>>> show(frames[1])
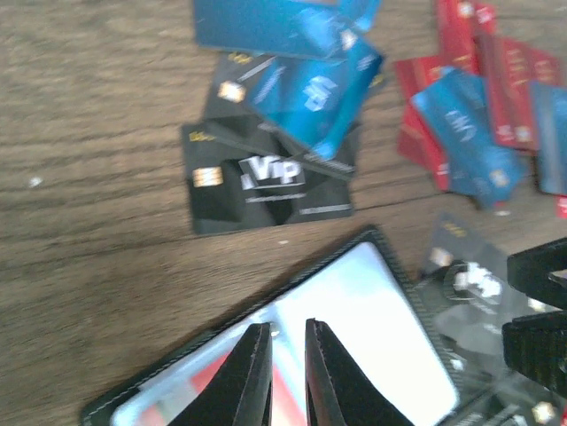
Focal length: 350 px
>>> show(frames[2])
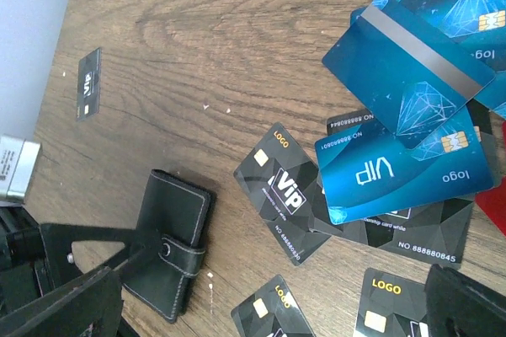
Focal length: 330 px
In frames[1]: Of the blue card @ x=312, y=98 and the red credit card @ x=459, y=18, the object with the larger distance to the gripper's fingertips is the red credit card.
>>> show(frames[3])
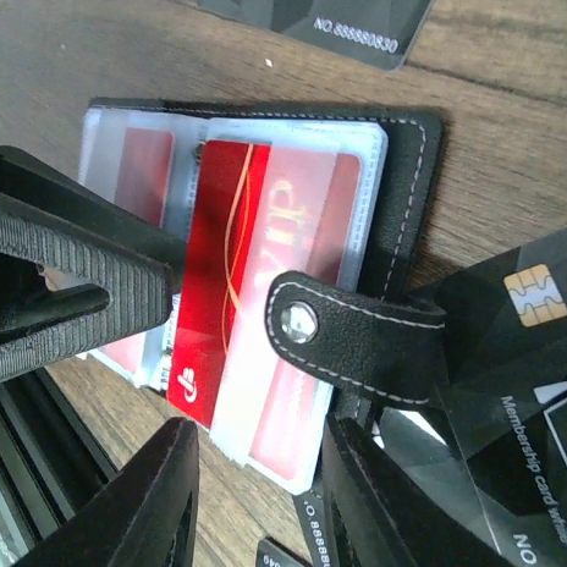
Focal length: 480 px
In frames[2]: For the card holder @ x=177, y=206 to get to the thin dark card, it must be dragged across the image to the right.
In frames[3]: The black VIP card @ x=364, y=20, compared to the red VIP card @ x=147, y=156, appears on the right side in the image.
